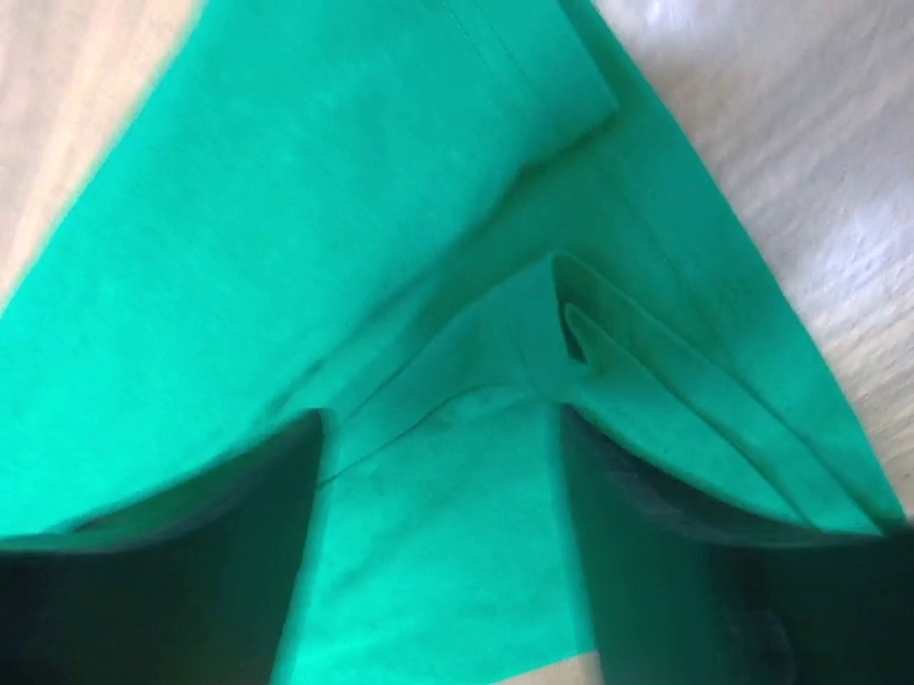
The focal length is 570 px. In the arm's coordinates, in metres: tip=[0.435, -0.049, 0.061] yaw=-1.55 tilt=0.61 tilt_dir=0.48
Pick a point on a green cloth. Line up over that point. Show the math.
Green cloth: pixel (430, 220)
Going straight down, the gripper lands at: (473, 375)
Gap right in the image ≈ -0.012 m
Gap up in the image ≈ 0.048 m
Image right, in the arm's axes = (cos(yaw), sin(yaw)) = (cos(-1.55), sin(-1.55)) = (0.021, -1.000)
Image up, in the arm's axes = (-sin(yaw), cos(yaw)) = (1.000, 0.021)
Move = gap right · image right + gap up · image up = -0.012 · (0.021, -1.000) + 0.048 · (1.000, 0.021) = (0.048, 0.013) m
New position = tip + move = (0.435, -0.049) + (0.048, 0.013) = (0.483, -0.036) m
Length of the move = √(0.048² + 0.013²) = 0.050 m
Lined up already (within 0.02 m)? 0.050 ≥ 0.02, so no
